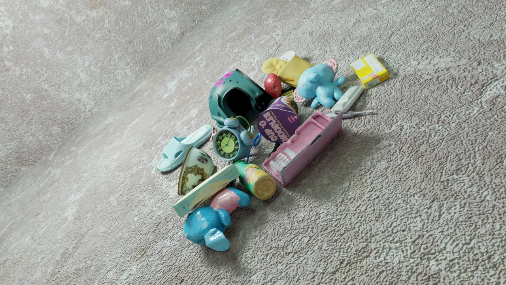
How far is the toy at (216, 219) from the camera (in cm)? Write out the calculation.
Edge pixels: (234, 188), (208, 247)
Real size: about 16.9 cm
Size in pixels = sqrt((234 - 208)^2 + (247 - 188)^2) = 64 px
Focal length: about 360 px
Distance from the camera = focal length * real size / size in pixels = 360 * 16.9 / 64 = 95.1 cm
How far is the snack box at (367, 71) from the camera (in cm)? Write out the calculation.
Edge pixels: (361, 57), (378, 83)
Real size: about 9.6 cm
Size in pixels = sqrt((378 - 361)^2 + (83 - 57)^2) = 31 px
Distance from the camera = focal length * real size / size in pixels = 360 * 9.6 / 31 = 111.5 cm
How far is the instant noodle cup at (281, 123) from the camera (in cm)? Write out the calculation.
Edge pixels: (262, 135), (296, 104)
Real size: about 14.5 cm
Size in pixels = sqrt((296 - 262)^2 + (135 - 104)^2) = 46 px
Distance from the camera = focal length * real size / size in pixels = 360 * 14.5 / 46 = 113.5 cm
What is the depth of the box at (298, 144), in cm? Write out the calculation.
Edge pixels: (274, 179), (341, 112)
Real size: about 24.9 cm
Size in pixels = sqrt((341 - 274)^2 + (179 - 112)^2) = 95 px
Distance from the camera = focal length * real size / size in pixels = 360 * 24.9 / 95 = 94.4 cm
